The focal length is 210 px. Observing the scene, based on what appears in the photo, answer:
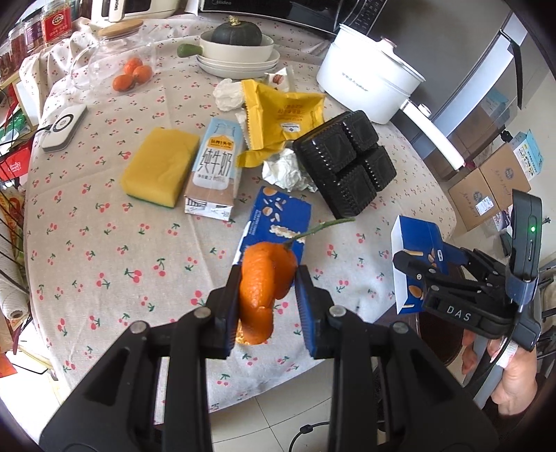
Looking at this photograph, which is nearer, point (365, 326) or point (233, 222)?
point (365, 326)

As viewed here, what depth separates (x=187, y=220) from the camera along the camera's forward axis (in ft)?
0.68

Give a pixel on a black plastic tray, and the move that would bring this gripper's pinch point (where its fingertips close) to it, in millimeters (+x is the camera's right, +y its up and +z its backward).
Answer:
(347, 163), offset (86, 95, -86)

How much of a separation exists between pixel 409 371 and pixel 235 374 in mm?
158

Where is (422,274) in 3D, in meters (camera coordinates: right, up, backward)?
(0.129, -0.046, -0.140)

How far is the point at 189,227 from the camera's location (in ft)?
0.67

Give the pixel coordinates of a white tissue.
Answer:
[228,93]

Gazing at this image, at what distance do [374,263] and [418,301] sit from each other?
8.2 cm

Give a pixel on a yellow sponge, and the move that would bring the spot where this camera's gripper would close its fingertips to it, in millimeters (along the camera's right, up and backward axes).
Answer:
(161, 167), offset (-107, 86, -60)

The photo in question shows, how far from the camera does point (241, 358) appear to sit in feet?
0.52

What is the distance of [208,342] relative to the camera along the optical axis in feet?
0.21

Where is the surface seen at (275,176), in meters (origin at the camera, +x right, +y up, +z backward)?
(0.007, 0.042, -0.213)

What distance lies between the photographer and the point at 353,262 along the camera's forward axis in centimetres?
23.4

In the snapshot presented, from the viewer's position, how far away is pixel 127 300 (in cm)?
15.3

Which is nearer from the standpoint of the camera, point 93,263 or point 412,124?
point 93,263

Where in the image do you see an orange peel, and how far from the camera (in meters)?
(261, 288), 0.091 meters

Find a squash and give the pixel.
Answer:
[236,35]

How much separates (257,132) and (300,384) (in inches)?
21.78

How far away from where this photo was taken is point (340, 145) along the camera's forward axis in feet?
0.70

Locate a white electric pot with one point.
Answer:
(368, 83)

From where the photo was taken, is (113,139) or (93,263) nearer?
(93,263)

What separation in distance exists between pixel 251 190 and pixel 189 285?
0.411 ft

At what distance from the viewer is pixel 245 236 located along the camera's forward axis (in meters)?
0.19
